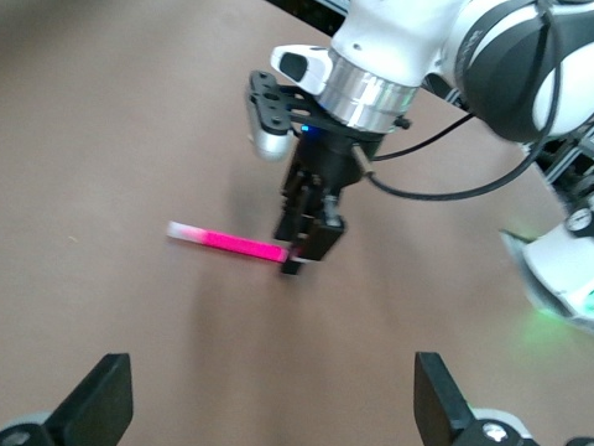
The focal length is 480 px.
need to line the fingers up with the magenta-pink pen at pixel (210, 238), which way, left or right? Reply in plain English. Relative to my fingers, the magenta-pink pen at pixel (210, 238) is on my left.
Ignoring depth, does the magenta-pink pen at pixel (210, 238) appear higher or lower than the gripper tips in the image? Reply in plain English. The magenta-pink pen at pixel (210, 238) is higher in the image.
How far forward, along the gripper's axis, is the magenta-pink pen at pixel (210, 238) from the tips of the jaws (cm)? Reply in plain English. The fingertips would draw level with the magenta-pink pen at pixel (210, 238) after a forward move of 35.1cm.
